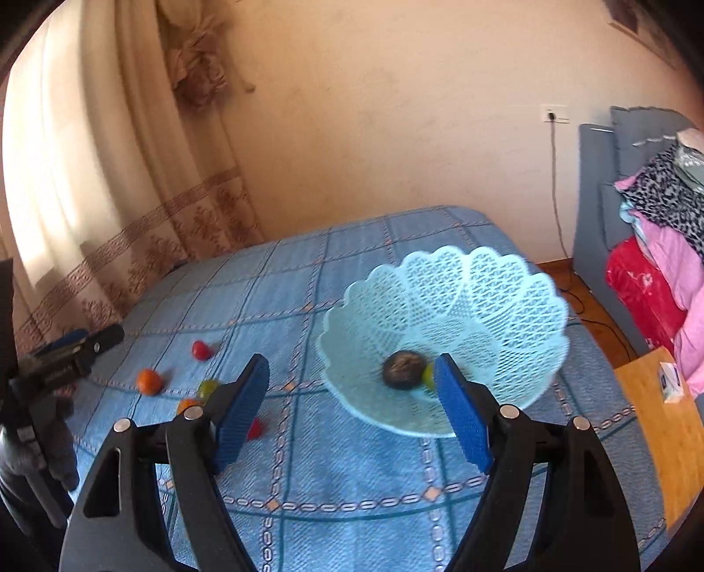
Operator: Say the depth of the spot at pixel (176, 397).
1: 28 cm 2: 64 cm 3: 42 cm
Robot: 1
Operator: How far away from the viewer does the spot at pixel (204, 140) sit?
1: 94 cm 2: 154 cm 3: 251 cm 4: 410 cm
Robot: 1
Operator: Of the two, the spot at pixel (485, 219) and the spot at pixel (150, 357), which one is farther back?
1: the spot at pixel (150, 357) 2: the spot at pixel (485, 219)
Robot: 2
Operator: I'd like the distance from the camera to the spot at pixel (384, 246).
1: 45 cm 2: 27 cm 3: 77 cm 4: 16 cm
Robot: 1
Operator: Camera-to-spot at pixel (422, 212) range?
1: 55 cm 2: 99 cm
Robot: 1
